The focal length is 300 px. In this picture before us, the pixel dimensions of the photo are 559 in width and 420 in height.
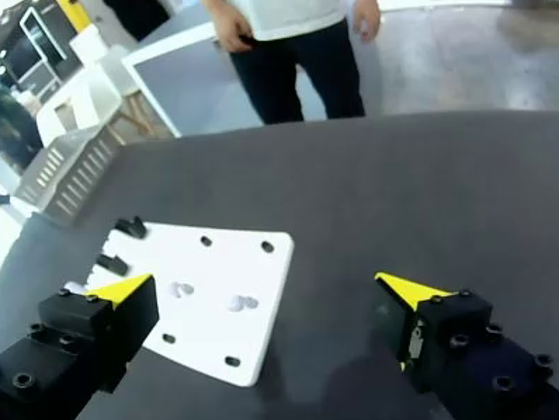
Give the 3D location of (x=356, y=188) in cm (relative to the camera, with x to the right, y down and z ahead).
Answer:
(8.3, -2.2, 31.5)

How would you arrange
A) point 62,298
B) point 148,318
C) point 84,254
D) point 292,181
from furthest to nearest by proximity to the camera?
point 84,254 → point 292,181 → point 148,318 → point 62,298

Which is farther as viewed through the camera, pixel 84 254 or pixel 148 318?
pixel 84 254

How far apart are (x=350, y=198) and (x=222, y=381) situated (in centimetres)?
22.6

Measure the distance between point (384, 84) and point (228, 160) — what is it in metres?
1.393

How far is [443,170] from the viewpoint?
0.917ft

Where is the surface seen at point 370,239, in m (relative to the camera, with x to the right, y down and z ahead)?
(0.086, 0.029, 0.276)

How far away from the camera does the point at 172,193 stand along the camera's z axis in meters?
0.431

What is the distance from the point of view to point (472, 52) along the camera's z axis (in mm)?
1377

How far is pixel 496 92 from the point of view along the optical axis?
1153mm

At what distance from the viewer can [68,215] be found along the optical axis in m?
0.488

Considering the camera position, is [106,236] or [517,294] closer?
[517,294]

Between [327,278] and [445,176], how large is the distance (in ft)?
0.526

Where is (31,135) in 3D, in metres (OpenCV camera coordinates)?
(-2.592, -0.684, 2.231)

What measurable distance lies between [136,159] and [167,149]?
0.084m

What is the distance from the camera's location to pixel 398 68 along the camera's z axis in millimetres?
1534

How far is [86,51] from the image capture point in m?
3.085

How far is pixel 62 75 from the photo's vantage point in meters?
3.917

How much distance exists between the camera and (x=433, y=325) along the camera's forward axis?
2.72 inches

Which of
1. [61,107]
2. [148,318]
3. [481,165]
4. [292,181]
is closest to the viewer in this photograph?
[148,318]

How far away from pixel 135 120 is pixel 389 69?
1996 millimetres

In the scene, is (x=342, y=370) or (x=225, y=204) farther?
(x=225, y=204)

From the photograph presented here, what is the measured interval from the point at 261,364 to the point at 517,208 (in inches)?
10.98
